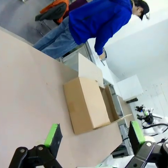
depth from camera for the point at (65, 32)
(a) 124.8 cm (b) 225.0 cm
(a) 124.8 cm
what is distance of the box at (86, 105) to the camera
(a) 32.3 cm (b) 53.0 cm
(b) 53.0 cm
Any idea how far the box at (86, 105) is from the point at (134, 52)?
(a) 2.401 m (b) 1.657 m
(a) 2.401 m
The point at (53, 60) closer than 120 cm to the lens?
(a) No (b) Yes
(b) Yes
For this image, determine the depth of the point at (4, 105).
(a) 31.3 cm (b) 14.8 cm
(a) 31.3 cm
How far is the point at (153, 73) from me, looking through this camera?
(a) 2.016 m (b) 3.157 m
(b) 3.157 m
